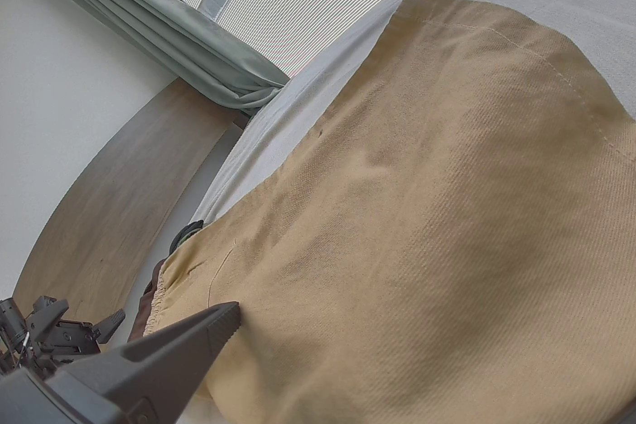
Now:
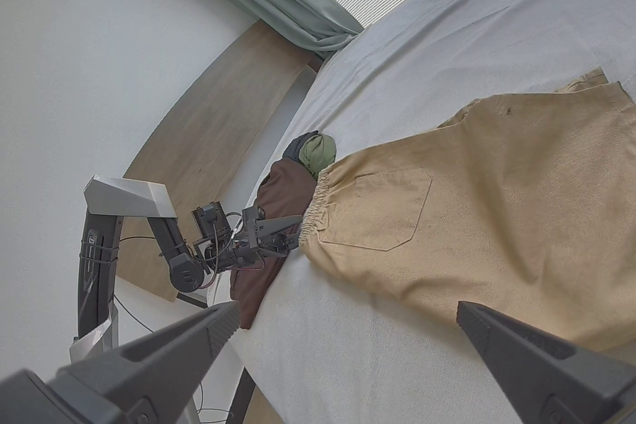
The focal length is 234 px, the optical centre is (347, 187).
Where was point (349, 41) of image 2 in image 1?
[274, 95]
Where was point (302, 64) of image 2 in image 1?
[226, 123]
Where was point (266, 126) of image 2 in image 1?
[179, 201]
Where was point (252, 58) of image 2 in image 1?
[166, 121]
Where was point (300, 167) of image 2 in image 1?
hidden
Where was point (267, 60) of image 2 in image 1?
[183, 122]
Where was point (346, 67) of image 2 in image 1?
[260, 126]
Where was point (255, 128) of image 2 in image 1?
[166, 205]
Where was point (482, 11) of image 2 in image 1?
hidden
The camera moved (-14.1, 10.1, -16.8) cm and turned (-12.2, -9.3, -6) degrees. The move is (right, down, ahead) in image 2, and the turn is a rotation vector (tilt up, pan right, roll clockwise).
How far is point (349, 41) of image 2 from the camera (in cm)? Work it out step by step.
In image 1: (274, 95)
Lens distortion: too large to triangulate
Depth by eye ≈ 118.5 cm
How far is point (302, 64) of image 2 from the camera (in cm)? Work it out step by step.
In image 1: (226, 123)
Lens distortion: too large to triangulate
Depth by eye ≈ 126.2 cm
